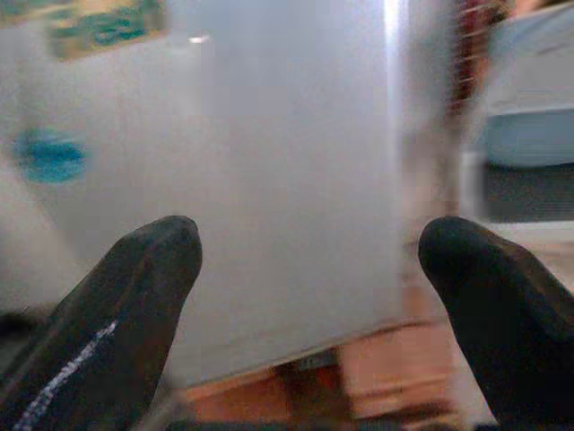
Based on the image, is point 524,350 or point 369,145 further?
point 369,145

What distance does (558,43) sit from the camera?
43.2 cm

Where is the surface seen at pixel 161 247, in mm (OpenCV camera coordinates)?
(-27, 7, 78)

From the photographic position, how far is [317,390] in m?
0.848

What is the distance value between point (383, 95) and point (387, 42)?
0.061 meters

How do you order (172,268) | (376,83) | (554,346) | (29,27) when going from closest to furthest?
(554,346)
(172,268)
(29,27)
(376,83)

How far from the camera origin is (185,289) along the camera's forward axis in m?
0.094

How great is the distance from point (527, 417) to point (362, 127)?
1.444ft

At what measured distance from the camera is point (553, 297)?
6.5 cm

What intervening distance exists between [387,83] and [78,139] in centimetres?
37.0

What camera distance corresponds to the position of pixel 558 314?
0.062 m

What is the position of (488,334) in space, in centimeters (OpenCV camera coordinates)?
(4.1, 2.5, 7.6)

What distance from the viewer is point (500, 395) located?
0.231 ft

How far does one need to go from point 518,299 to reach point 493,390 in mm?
20

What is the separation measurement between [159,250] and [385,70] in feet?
1.404

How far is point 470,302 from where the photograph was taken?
8.3 cm

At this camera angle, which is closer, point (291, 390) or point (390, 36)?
point (390, 36)

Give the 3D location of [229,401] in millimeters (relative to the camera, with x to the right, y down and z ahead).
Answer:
(-140, 426, 837)

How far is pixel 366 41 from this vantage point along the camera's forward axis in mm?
415

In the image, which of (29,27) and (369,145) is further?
(369,145)

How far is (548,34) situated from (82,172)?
572 mm

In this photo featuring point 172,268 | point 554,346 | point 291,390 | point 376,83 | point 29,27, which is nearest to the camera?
point 554,346

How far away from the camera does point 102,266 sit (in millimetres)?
70
